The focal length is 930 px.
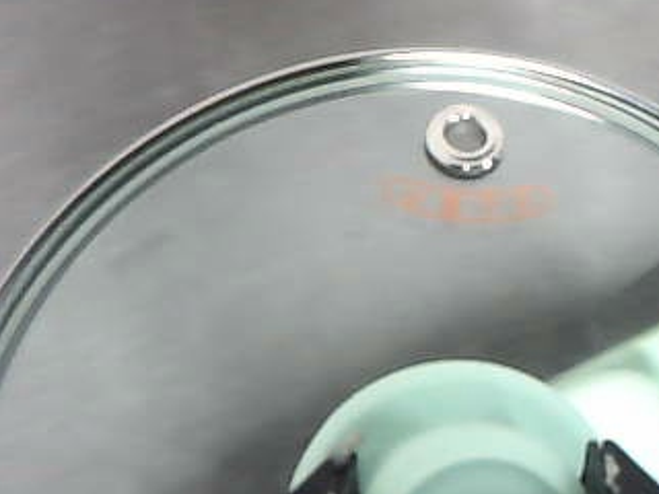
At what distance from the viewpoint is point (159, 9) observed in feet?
1.290

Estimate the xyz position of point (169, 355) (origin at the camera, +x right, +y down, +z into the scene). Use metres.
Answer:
(-0.058, 0.040, 0.357)

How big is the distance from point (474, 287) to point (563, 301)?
0.117 ft

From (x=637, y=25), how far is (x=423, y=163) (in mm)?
262

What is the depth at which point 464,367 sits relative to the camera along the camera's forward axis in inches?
4.71

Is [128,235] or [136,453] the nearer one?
[128,235]

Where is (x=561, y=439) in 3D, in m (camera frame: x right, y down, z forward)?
(0.028, 0.024, 0.112)

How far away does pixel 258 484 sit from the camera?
0.344 metres

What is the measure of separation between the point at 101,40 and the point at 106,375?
134mm

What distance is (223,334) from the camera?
1.168ft

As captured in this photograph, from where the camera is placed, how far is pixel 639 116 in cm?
15.8

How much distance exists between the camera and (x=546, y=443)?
0.109 m

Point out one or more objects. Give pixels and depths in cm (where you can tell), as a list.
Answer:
- glass lid [213, 439]
- small steel vent [462, 136]: 16.2 cm

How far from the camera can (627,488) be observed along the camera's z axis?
0.333ft

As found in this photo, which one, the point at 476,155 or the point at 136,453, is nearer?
the point at 476,155

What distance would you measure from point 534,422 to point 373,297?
25.3cm

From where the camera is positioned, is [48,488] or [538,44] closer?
[48,488]

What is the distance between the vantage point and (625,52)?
0.381 m
